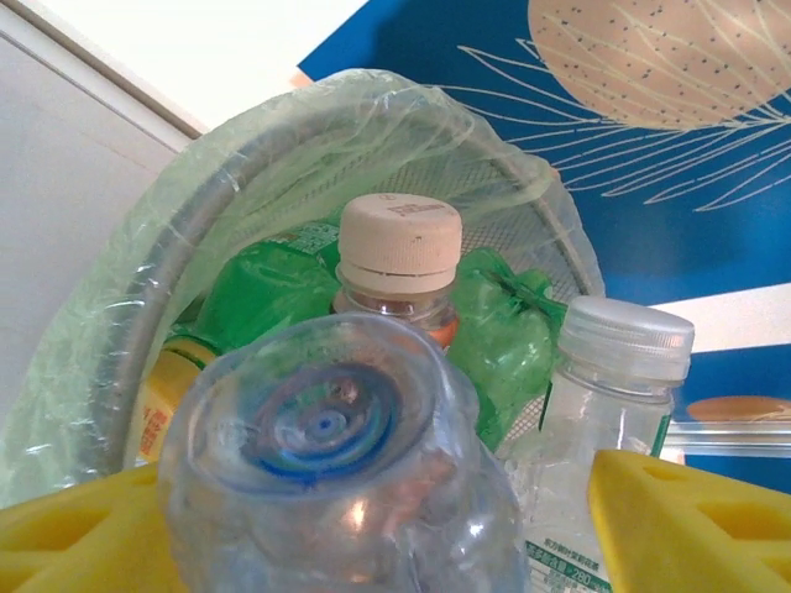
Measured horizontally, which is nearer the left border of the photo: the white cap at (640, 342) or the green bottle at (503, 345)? the green bottle
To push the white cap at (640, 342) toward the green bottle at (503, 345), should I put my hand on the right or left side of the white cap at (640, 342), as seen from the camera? right
